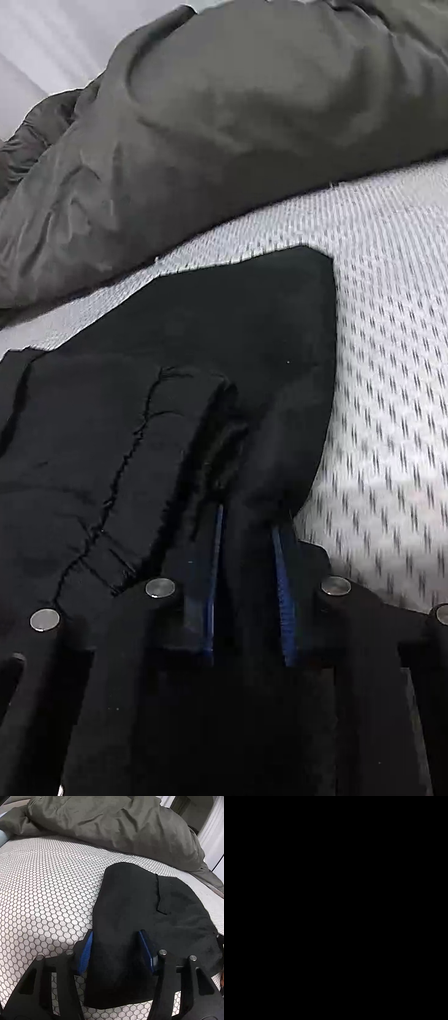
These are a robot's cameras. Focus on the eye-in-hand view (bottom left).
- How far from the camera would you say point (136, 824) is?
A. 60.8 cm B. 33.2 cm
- B. 33.2 cm
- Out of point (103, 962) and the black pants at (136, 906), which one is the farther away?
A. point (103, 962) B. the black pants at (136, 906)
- B. the black pants at (136, 906)
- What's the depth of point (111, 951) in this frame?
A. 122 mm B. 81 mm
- A. 122 mm
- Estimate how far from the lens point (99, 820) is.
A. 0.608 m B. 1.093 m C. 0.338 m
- C. 0.338 m
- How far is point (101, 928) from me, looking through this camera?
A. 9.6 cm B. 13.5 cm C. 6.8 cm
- B. 13.5 cm
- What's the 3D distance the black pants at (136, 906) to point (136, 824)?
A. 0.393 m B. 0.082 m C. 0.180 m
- A. 0.393 m
